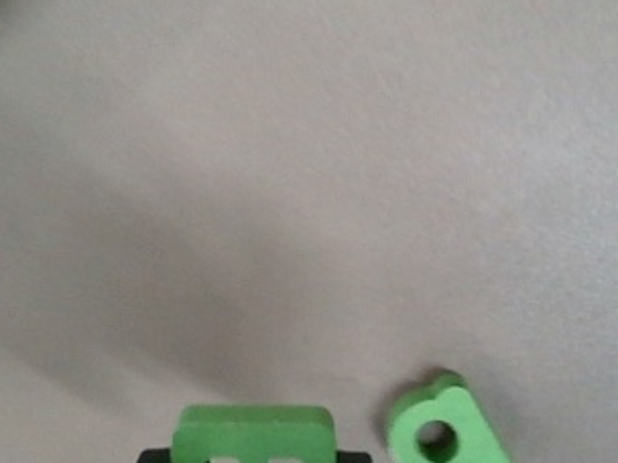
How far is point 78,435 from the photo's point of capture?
200 millimetres

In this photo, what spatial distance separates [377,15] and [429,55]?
0.015 meters

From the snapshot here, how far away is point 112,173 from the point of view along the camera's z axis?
0.601 ft

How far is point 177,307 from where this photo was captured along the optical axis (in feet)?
0.627

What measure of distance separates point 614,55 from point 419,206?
0.055 metres

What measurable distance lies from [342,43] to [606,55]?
5.9 cm

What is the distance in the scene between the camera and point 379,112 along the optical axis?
0.590 feet

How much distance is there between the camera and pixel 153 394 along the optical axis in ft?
0.646

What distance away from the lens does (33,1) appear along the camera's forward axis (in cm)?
17.3

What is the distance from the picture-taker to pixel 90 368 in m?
0.195

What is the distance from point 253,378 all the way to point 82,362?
0.043m

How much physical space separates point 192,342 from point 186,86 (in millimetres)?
62

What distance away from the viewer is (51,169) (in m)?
0.183

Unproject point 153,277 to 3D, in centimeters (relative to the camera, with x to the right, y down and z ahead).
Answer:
(-3.7, 1.1, 18.9)

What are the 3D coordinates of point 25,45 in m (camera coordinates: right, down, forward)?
(-0.064, -0.042, 0.176)

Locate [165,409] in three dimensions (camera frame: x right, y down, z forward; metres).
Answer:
(-0.036, 0.045, 0.198)

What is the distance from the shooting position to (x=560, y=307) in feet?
0.627

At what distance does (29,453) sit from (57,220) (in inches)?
2.47
